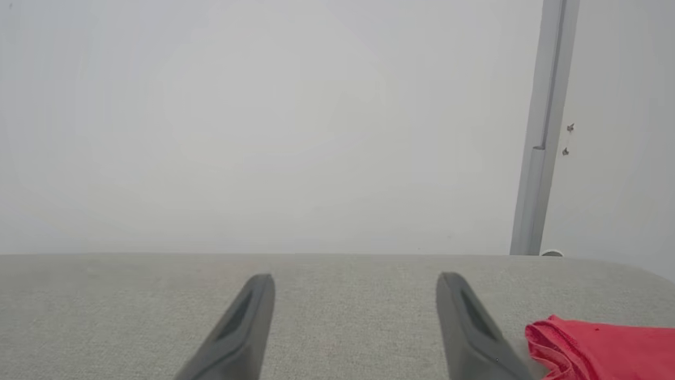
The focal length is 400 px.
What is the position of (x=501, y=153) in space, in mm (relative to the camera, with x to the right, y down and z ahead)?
(263, -57, 638)

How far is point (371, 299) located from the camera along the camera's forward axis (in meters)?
0.40

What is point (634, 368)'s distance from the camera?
23.8cm

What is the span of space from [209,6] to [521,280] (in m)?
0.57

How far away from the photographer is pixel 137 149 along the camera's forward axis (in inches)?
27.45

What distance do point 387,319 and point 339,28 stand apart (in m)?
0.43

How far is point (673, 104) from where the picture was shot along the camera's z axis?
0.64 metres

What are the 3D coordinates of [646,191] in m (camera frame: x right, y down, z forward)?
(0.548, 0.003, 0.688)

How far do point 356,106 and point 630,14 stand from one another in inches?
17.47

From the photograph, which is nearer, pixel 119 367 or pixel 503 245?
pixel 119 367

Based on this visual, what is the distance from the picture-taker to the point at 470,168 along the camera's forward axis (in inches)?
25.62

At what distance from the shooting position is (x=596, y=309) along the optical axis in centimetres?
37.3

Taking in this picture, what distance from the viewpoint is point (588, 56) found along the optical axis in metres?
0.64

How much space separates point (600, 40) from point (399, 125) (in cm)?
34.3

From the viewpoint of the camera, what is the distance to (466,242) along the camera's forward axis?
27.32 inches

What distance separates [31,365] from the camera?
329 mm

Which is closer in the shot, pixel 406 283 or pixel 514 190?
pixel 406 283

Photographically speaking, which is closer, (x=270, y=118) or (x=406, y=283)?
(x=406, y=283)

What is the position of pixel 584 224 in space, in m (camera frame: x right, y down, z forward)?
(0.459, 0.065, 0.723)

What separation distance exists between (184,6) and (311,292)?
18.71 inches

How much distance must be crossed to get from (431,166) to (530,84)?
189 millimetres
